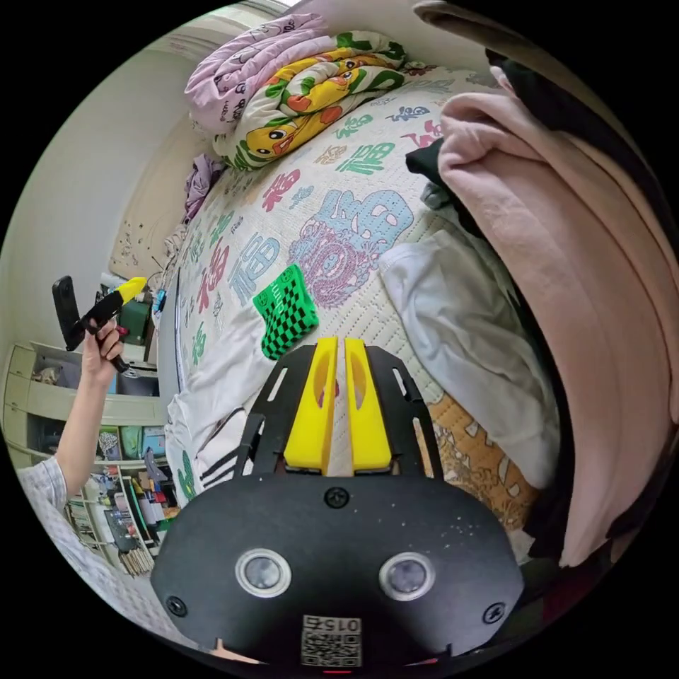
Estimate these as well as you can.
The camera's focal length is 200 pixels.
### Under 20 centimeters from the camera, the surface at (325, 242)?
no

### Under 10 centimeters from the camera, the surface at (349, 332)?
no

### Under 41 centimeters from the camera, the surface at (402, 353)?
yes

